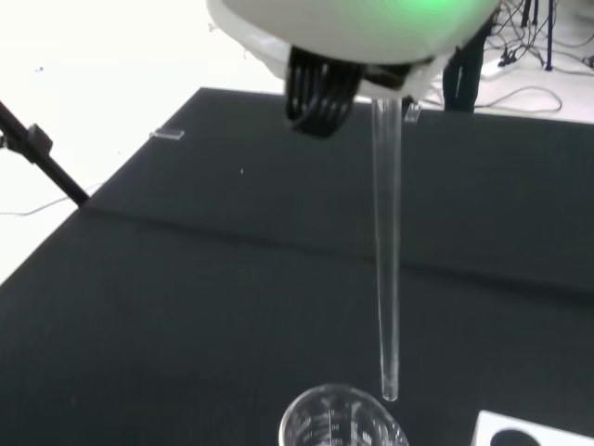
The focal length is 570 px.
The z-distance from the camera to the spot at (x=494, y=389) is 18 in.
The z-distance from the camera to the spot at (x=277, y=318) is 21 in.
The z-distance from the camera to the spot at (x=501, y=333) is 20 in.
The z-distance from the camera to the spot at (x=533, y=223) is 24 in.
